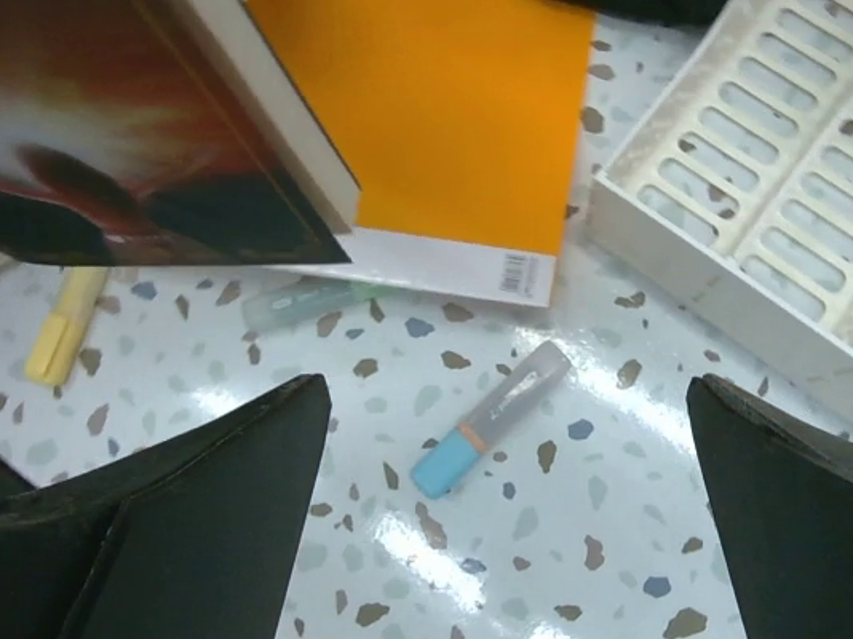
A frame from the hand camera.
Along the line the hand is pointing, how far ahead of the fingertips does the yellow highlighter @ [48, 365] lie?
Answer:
5.7 in
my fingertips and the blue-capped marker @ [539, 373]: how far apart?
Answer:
9.2 in
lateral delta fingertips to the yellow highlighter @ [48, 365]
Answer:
11.6 in to the left
